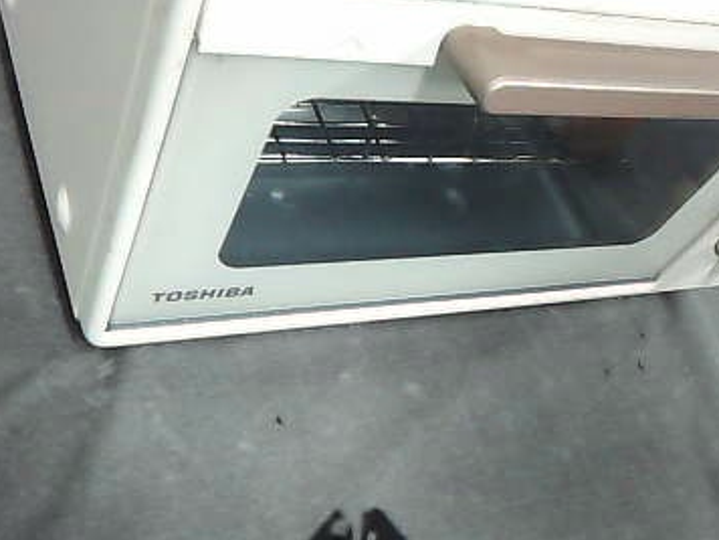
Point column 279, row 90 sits 268 millimetres from the camera.
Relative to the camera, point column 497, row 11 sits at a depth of 271 millimetres.
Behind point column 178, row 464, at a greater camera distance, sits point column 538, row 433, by 81 millimetres.
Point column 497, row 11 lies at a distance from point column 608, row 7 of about 41 millimetres.
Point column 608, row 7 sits 288 millimetres from the camera.
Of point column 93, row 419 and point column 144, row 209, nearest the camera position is point column 144, row 209.
